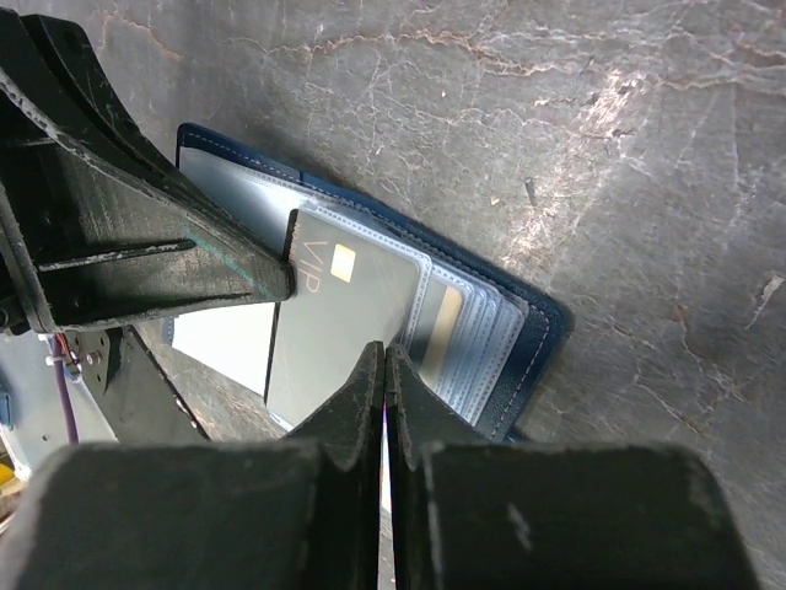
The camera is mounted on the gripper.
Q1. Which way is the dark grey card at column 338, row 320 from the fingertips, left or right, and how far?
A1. 1.6 centimeters to the left

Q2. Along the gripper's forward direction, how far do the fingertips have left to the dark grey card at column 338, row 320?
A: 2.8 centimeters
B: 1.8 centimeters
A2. B

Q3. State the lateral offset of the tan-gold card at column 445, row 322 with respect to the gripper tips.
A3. 1.8 centimeters to the right

